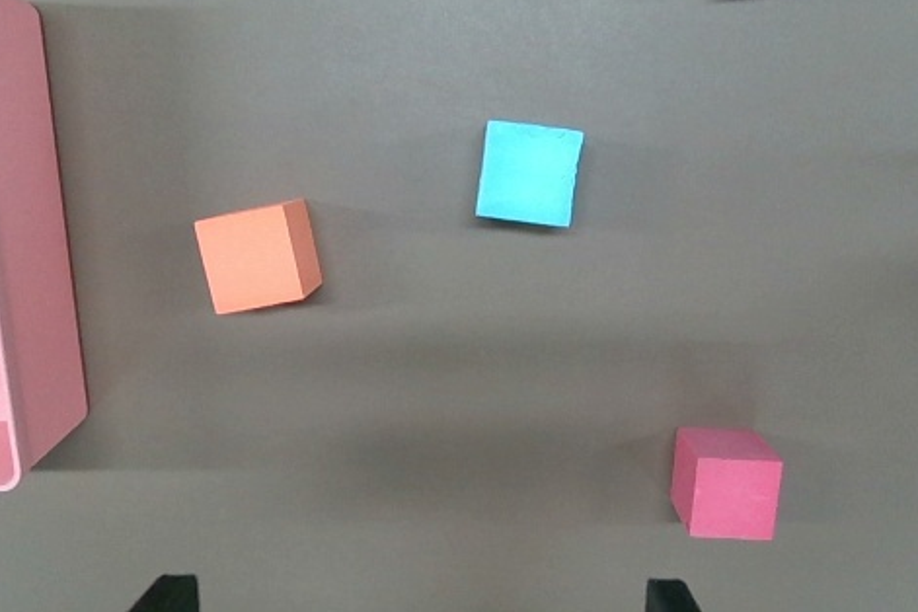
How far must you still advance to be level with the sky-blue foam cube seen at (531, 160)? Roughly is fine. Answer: 32 centimeters
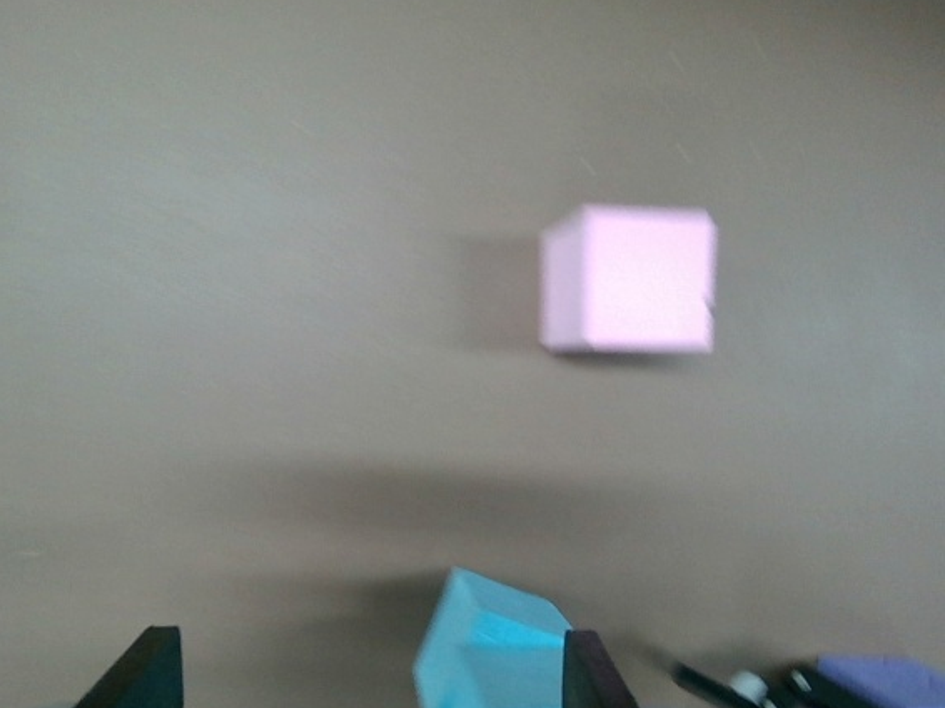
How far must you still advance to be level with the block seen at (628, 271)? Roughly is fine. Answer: 14 centimeters
